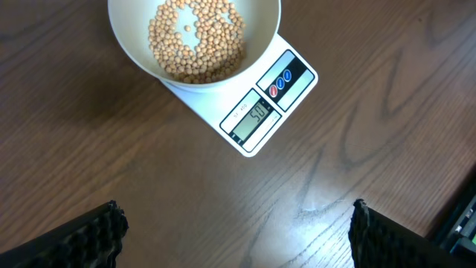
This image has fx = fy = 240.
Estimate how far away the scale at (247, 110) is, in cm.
32.1
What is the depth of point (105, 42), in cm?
32.3
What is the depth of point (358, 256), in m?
0.096
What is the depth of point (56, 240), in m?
0.064
